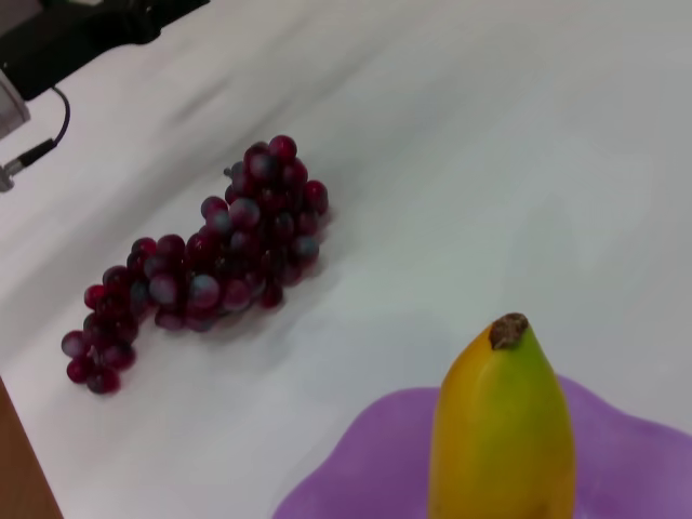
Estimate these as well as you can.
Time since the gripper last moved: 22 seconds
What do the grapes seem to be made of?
They look like artificial grapes made of plastic.

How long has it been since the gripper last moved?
It has been 22 seconds since the gripper last moved.

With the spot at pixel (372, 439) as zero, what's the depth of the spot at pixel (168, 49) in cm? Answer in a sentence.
My estimate is 32.4 cm.

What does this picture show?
A bunch of dark red grapes lies on a white surface, with a yellow-green fruit on a purple wavy-edged object nearby and part of some black and silver equipment in the top left corner.

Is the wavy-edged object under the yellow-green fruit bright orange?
No, it's purple.

